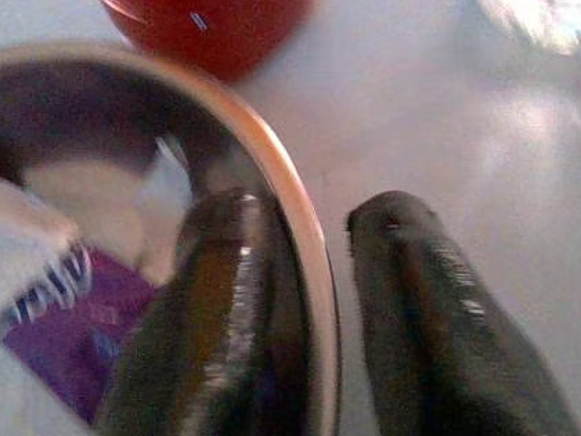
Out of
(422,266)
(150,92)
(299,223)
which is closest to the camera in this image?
(422,266)

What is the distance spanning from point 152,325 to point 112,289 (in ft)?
0.157

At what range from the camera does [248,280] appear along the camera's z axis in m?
0.070

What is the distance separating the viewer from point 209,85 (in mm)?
128

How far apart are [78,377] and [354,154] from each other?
0.082 meters

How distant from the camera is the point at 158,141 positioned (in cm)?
14.4

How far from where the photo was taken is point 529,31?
150mm

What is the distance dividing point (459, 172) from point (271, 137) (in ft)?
0.153

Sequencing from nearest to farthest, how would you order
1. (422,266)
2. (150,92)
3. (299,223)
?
(422,266) → (299,223) → (150,92)

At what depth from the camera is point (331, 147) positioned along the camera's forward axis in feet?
0.478

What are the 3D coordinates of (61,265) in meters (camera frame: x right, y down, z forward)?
(-0.046, 0.010, 0.113)

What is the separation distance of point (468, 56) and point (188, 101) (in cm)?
7.6

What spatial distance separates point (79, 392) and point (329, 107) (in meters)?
0.093

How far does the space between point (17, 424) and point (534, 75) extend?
0.139 m

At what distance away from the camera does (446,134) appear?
139 mm

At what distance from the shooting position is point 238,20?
15.9 centimetres

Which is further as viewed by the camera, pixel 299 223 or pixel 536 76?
pixel 536 76

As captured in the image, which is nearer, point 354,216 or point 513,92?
point 354,216

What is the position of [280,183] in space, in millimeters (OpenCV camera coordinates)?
(-2, -6, 104)

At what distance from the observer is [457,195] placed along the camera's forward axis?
0.130 m

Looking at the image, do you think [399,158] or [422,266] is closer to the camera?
[422,266]

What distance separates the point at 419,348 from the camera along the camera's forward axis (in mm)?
65

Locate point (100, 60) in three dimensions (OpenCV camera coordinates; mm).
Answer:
(-49, -40, 140)
